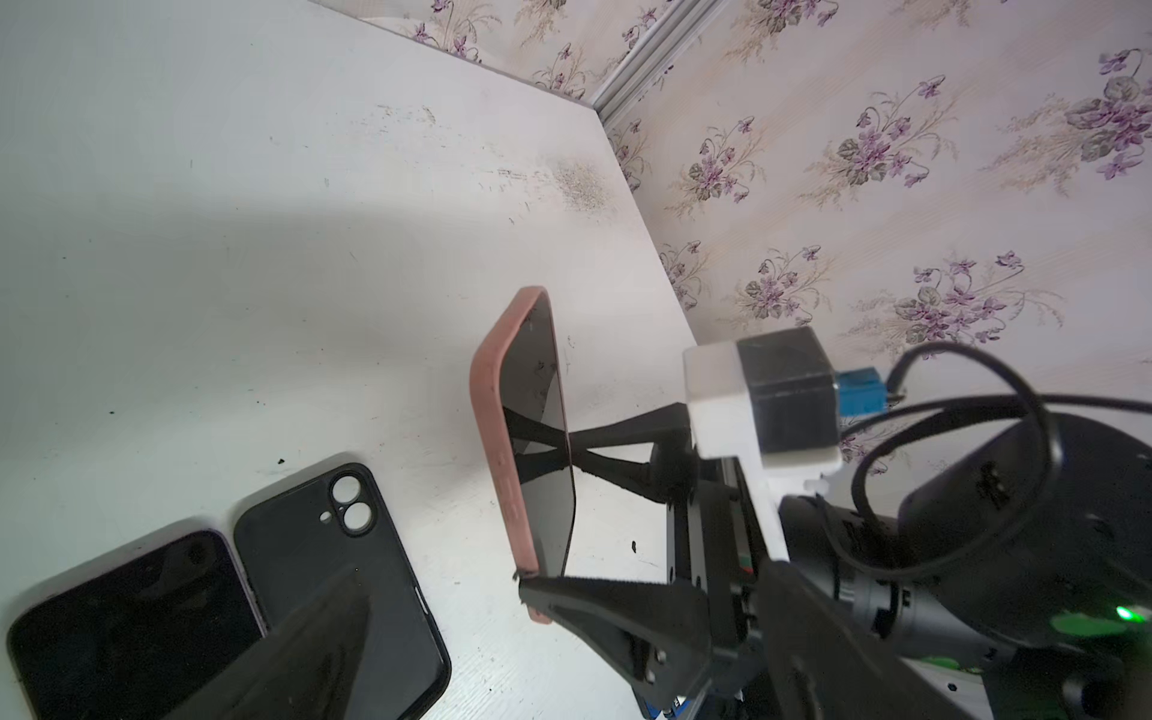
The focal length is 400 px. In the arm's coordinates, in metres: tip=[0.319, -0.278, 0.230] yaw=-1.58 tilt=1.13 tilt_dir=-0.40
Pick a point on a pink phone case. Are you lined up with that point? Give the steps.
Pink phone case: pixel (501, 331)
Spot straight below the gripper: (335, 596)
Offset right in the picture ≈ -0.007 m (measured parallel to the ground, though from here the point appears right of the landing spot)
Offset up in the picture ≈ 0.080 m
Picture right, in the arm's axes = (cos(yaw), sin(yaw)) = (cos(-1.58), sin(-1.58)) = (-0.009, -1.000)
Picture up, in the arm's axes = (-sin(yaw), cos(yaw)) = (1.000, -0.009)
Move = offset right × picture right + offset up × picture up = -0.007 × (-0.009, -1.000) + 0.080 × (1.000, -0.009) = (0.080, 0.006) m
Target = tip + move = (0.319, -0.278) + (0.080, 0.006) = (0.399, -0.272) m
Distance to move = √(0.080² + 0.006²) = 0.080 m
Lined up (within 0.02 m)? 0.080 ≥ 0.02, so no
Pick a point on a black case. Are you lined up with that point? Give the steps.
Black case: pixel (293, 551)
Spot straight below the gripper: (335, 596)
Offset right in the picture ≈ -0.029 m
Offset up in the picture ≈ 0.021 m
Picture right, in the arm's axes = (cos(yaw), sin(yaw)) = (cos(-1.58), sin(-1.58)) = (-0.009, -1.000)
Picture up, in the arm's axes = (-sin(yaw), cos(yaw)) = (1.000, -0.009)
Move = offset right × picture right + offset up × picture up = -0.029 × (-0.009, -1.000) + 0.021 × (1.000, -0.009) = (0.021, 0.029) m
Target = tip + move = (0.319, -0.278) + (0.021, 0.029) = (0.340, -0.249) m
Distance to move = √(0.021² + 0.029²) = 0.036 m
Lined up (within 0.02 m)? 0.036 ≥ 0.02, so no
